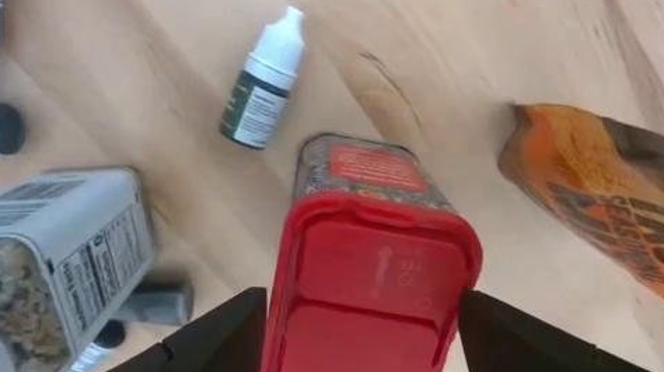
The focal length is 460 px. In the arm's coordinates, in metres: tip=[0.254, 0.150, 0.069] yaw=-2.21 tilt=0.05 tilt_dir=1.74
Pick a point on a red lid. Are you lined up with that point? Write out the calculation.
Red lid: at (369, 309)
Where the gripper would land: (373, 299)
Offset right in the image ≈ -0.001 m
Offset up in the image ≈ -0.003 m
Image right, in the arm's axes = (cos(yaw), sin(yaw)) = (cos(-2.21), sin(-2.21)) = (-0.597, -0.803)
Image up, in the arm's axes = (-sin(yaw), cos(yaw)) = (0.803, -0.597)
Move = offset right · image right + offset up · image up = -0.001 · (-0.597, -0.803) + (-0.003) · (0.803, -0.597) = (-0.002, 0.003) m
Goal = tip + move = (0.254, 0.150) + (-0.002, 0.003) = (0.252, 0.153) m
Length of the move = √((-0.002)² + 0.003²) = 0.004 m
Lined up (within 0.02 m)? 0.004 < 0.02, so yes
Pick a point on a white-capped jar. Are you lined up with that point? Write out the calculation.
White-capped jar: at (11, 281)
Where the gripper would land: (373, 299)
Offset right in the image ≈ -0.089 m
Offset up in the image ≈ 0.004 m
Image right, in the arm's axes = (cos(yaw), sin(yaw)) = (cos(-2.21), sin(-2.21)) = (-0.597, -0.803)
Image up, in the arm's axes = (-sin(yaw), cos(yaw)) = (0.803, -0.597)
Move = offset right · image right + offset up · image up = -0.089 · (-0.597, -0.803) + 0.004 · (0.803, -0.597) = (0.056, 0.069) m
Goal = tip + move = (0.254, 0.150) + (0.056, 0.069) = (0.310, 0.219) m
Length of the move = √(0.056² + 0.069²) = 0.089 m
Lined up (within 0.02 m)? 0.089 ≥ 0.02, so no
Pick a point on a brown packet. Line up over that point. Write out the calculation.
Brown packet: at (642, 253)
Where the gripper would land: (373, 299)
Offset right in the image ≈ 0.067 m
Offset up in the image ≈ 0.010 m
Image right, in the arm's axes = (cos(yaw), sin(yaw)) = (cos(-2.21), sin(-2.21)) = (-0.597, -0.803)
Image up, in the arm's axes = (-sin(yaw), cos(yaw)) = (0.803, -0.597)
Move = offset right · image right + offset up · image up = 0.067 · (-0.597, -0.803) + 0.010 · (0.803, -0.597) = (-0.032, -0.060) m
Goal = tip + move = (0.254, 0.150) + (-0.032, -0.060) = (0.222, 0.090) m
Length of the move = √((-0.032)² + (-0.060)²) = 0.068 m
Lined up to begin with (within 0.02 m)? 0.068 ≥ 0.02, so no
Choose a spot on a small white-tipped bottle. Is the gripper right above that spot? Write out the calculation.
Small white-tipped bottle: at (264, 86)
Where the gripper would land: (373, 299)
Offset right in the image ≈ -0.036 m
Offset up in the image ≈ 0.044 m
Image right, in the arm's axes = (cos(yaw), sin(yaw)) = (cos(-2.21), sin(-2.21)) = (-0.597, -0.803)
Image up, in the arm's axes = (-sin(yaw), cos(yaw)) = (0.803, -0.597)
Move = offset right · image right + offset up · image up = -0.036 · (-0.597, -0.803) + 0.044 · (0.803, -0.597) = (0.057, 0.003) m
Goal = tip + move = (0.254, 0.150) + (0.057, 0.003) = (0.311, 0.153) m
Length of the move = √(0.057² + 0.003²) = 0.057 m
Lined up (within 0.02 m)? 0.057 ≥ 0.02, so no
